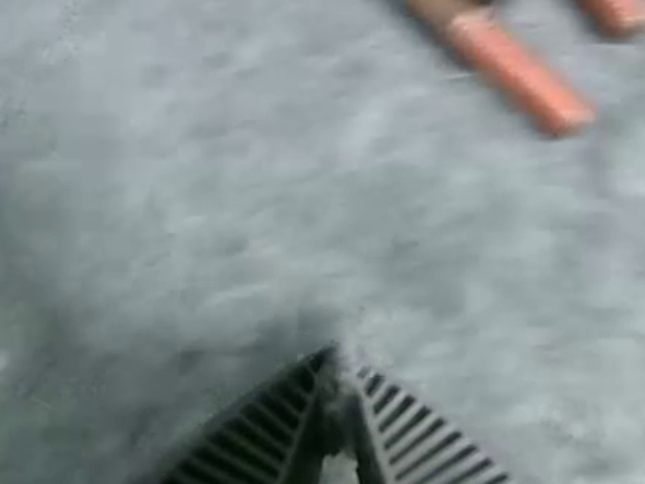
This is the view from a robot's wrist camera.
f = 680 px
far object point (18, 110) vs point (379, 421): point (18, 110)
range to point (358, 80): 0.134 m
point (239, 98) depth (from camera): 0.138 m
point (421, 205) observed depth: 0.128 m
real distance point (421, 205) to point (447, 142): 0.013 m
